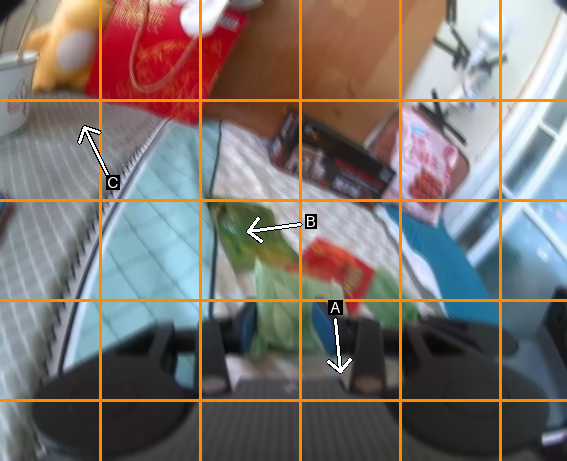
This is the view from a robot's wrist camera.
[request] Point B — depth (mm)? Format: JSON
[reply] {"value_mm": 212}
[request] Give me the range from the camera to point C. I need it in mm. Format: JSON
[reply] {"value_mm": 203}
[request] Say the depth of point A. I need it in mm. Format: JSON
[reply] {"value_mm": 166}
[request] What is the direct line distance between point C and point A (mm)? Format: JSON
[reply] {"value_mm": 342}
